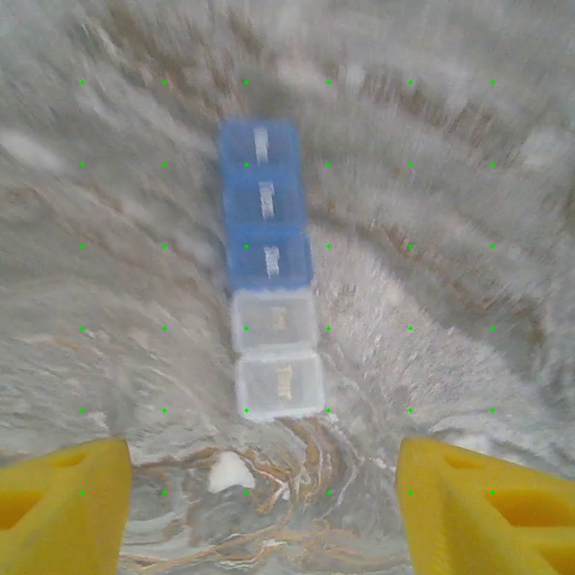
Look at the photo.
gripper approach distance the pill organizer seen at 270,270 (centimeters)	13.2
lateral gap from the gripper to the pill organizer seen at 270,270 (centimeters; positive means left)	-0.3
